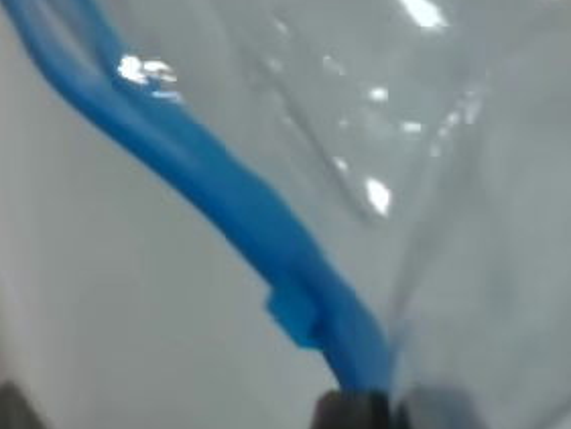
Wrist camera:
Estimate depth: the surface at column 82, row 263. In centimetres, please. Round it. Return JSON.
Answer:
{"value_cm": 45}
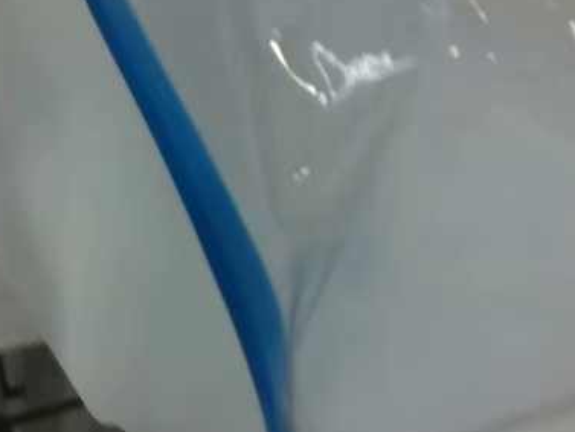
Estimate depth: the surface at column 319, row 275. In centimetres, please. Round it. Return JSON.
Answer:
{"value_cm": 33}
